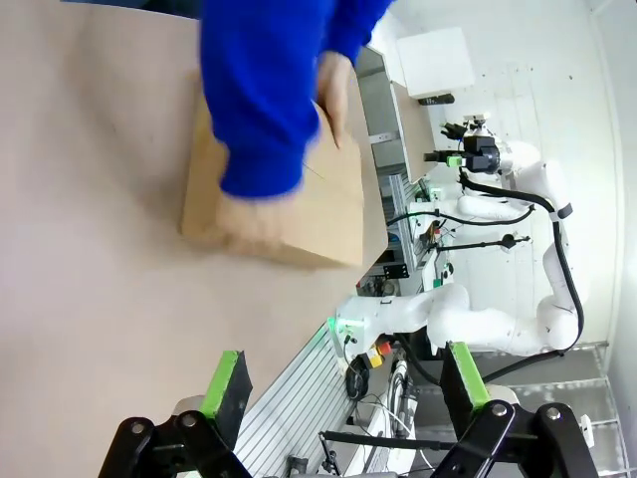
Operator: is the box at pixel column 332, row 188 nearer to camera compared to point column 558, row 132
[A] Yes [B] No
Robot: A
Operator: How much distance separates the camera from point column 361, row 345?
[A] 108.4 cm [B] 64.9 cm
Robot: A
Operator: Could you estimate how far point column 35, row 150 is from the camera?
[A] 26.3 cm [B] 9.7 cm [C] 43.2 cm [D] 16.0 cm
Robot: A
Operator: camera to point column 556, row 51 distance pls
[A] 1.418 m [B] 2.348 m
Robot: B
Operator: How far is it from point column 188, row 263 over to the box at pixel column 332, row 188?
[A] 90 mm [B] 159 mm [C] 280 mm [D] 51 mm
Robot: C
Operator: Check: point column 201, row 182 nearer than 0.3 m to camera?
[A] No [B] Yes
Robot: A
